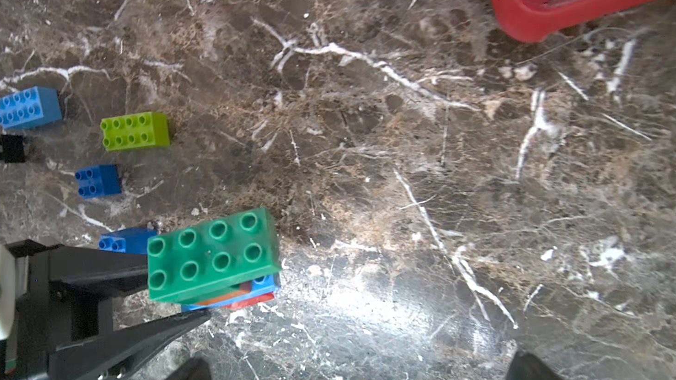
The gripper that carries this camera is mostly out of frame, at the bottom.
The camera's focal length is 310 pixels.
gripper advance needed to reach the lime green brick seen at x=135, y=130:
25.2 cm
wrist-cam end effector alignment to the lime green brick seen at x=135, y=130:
23.8 cm left; 0.0 cm up
